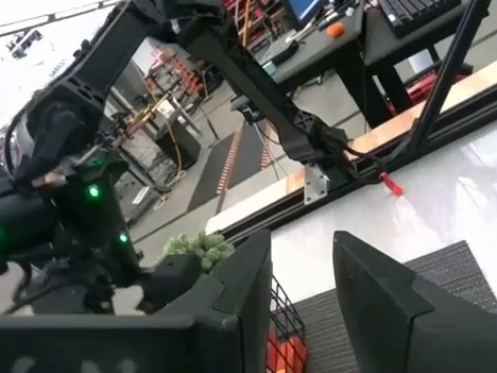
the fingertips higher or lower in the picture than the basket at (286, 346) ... higher
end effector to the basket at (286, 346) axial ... 24.7 centimetres
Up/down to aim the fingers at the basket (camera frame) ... down
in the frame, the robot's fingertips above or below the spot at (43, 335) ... above
